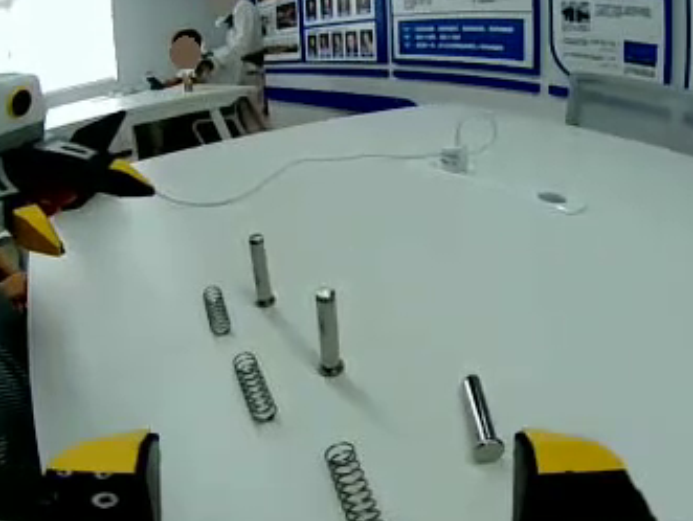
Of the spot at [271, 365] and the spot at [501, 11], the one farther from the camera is the spot at [501, 11].
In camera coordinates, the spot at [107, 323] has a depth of 12.7 inches.
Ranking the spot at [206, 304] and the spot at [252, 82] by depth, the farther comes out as the spot at [252, 82].
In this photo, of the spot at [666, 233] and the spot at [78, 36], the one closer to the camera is the spot at [666, 233].
